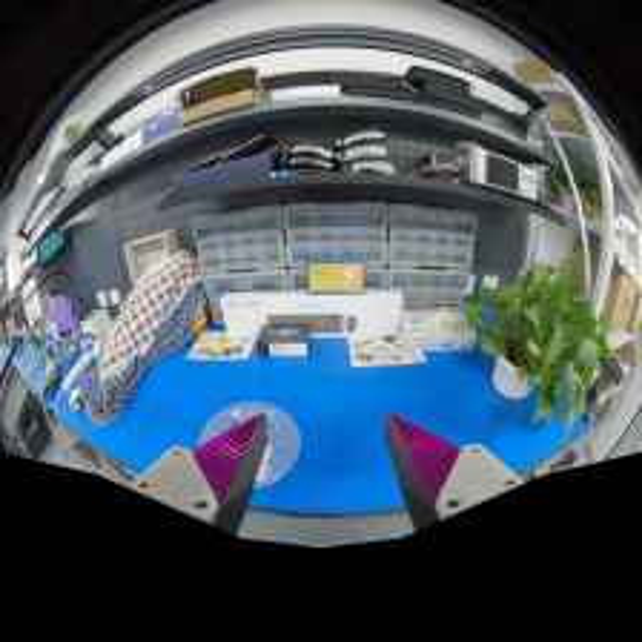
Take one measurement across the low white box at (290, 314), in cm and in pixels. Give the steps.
Real size ≈ 52.3 cm
Edges: (225, 316), (399, 312)
Size in pixels = √((399 - 225)² + (316 - 312)²) = 174 px
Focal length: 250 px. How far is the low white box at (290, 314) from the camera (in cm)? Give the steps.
Depth = focal length · real size / size in pixels = 250 · 52.3 / 174 = 75.1 cm
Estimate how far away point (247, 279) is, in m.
0.741
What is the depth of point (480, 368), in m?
0.583
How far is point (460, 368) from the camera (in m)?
0.594
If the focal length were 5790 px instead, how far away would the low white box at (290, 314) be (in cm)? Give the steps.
Depth = focal length · real size / size in pixels = 5790 · 52.3 / 174 = 1740.3 cm
